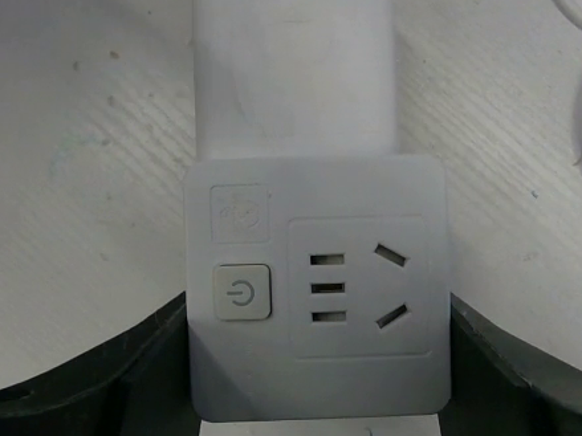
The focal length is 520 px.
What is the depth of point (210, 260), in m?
0.12
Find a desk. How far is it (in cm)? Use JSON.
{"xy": [24, 110], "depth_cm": 19.6}
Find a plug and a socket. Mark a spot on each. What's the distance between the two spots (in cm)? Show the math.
Plug: at (293, 51), depth: about 13.0 cm
Socket: at (313, 296), depth: about 11.5 cm
Offset in the image plane: about 6.0 cm
Depth offset = 13.0 - 11.5 = 1.5 cm
Straight-line distance = sqrt(offset in the image plane^2 + depth offset^2) = sqrt(6.0^2 + 1.5^2) = 6.2 cm
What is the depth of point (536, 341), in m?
0.19
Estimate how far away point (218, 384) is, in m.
0.12
